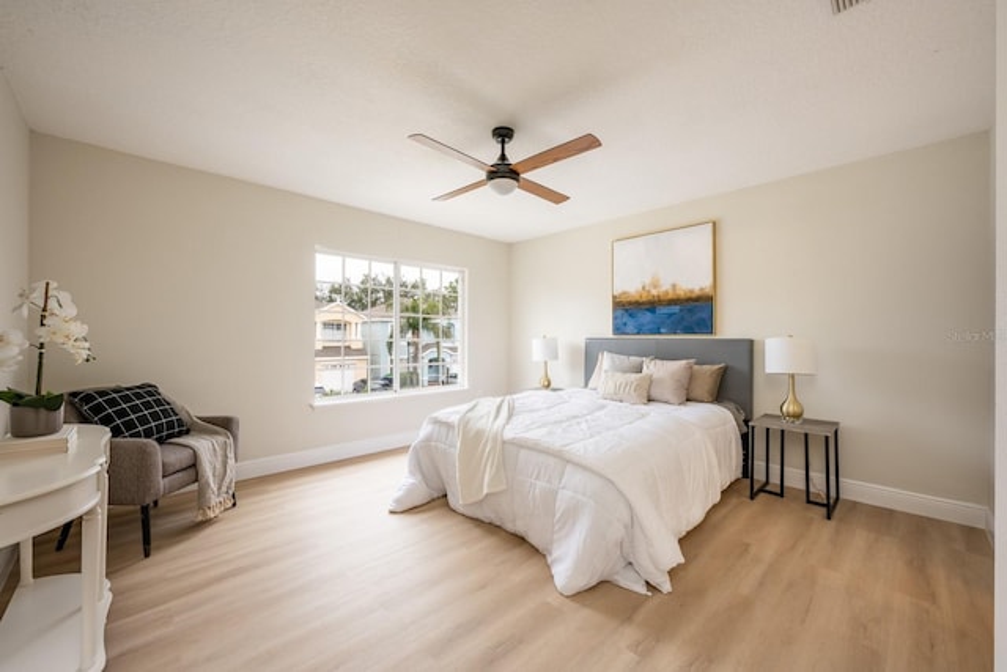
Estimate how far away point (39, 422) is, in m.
1.562
